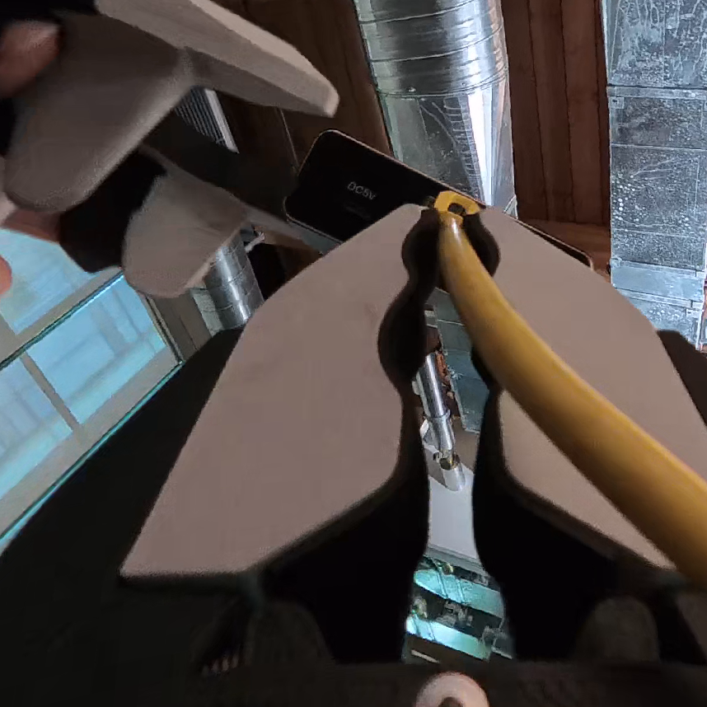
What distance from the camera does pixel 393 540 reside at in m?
0.076

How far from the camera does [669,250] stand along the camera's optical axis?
6.476ft

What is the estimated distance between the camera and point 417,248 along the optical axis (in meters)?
0.113

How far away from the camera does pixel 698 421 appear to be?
0.076 metres

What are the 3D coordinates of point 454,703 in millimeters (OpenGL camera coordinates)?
(9, -27, -56)

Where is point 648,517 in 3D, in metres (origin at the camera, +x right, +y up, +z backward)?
(0.028, -0.015, -0.061)

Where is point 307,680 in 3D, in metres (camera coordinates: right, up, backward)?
(-0.002, -0.025, -0.059)

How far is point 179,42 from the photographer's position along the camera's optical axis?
5.67 inches

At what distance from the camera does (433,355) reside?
296.0 cm

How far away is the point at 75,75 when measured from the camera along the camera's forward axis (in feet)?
0.504

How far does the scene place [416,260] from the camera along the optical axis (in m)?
0.112

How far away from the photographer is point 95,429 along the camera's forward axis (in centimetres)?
395.3
